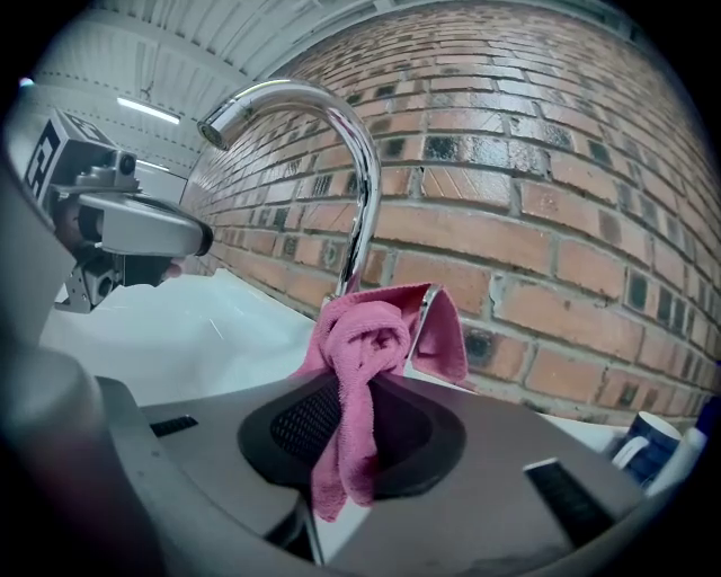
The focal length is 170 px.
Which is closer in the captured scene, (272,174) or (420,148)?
(420,148)

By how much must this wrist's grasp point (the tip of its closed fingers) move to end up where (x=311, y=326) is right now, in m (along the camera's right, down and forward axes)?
(-0.063, 0.009, 0.149)

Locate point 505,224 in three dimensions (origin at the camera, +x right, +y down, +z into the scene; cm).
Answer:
(16.6, -6.9, 14.8)

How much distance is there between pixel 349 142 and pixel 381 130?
196 mm

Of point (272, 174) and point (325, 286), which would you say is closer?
point (325, 286)

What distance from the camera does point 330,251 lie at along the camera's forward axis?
262 millimetres

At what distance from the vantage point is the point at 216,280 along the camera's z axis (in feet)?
1.363

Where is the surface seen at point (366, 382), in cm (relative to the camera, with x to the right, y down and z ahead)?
(0.6, 5.8, 9.5)

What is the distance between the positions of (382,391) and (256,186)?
1.879 feet

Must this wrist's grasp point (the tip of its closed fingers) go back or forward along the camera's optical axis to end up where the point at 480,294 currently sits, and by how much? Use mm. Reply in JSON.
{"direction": "forward", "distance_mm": 55}

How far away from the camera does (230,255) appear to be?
45.9 centimetres

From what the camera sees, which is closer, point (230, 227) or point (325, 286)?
point (325, 286)

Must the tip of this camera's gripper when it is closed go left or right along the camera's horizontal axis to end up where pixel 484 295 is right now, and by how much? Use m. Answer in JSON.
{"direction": "right", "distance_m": 0.146}

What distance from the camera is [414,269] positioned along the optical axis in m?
0.199

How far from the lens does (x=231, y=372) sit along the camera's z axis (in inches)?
6.61

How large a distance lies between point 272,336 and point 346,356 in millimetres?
196

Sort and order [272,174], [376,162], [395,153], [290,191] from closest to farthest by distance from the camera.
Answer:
[376,162], [395,153], [290,191], [272,174]

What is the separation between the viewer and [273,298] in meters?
0.329

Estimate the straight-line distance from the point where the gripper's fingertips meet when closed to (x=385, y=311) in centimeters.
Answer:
4.5

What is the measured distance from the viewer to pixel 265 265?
13.77 inches

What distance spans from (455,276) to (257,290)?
1.253 ft

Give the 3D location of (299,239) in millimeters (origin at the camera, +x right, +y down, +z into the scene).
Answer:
(-106, -87, 299)

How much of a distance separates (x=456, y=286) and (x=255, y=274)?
0.404 metres

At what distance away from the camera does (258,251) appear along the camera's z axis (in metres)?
0.369

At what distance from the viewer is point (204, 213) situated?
741mm

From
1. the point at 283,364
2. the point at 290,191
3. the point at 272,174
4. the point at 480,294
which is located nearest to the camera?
the point at 480,294

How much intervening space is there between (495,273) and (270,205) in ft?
1.467
